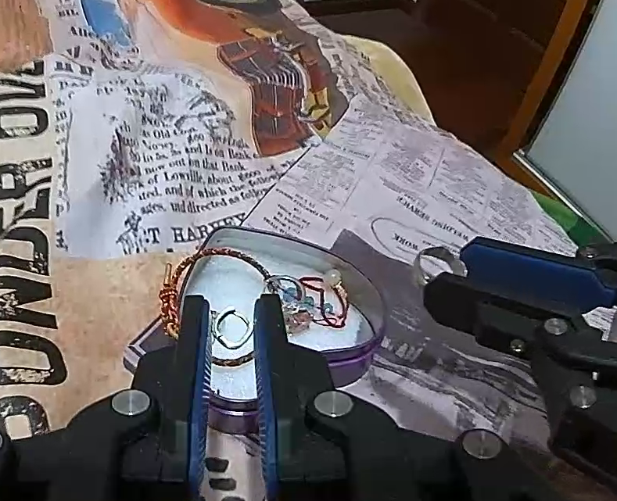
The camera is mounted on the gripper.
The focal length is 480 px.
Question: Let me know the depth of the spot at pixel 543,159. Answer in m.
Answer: ~1.255 metres

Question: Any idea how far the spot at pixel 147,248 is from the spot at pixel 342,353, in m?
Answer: ~0.125 metres

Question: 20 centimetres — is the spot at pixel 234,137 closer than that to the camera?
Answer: No

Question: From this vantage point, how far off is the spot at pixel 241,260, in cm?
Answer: ~24.0 centimetres

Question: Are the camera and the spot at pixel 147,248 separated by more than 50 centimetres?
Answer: No

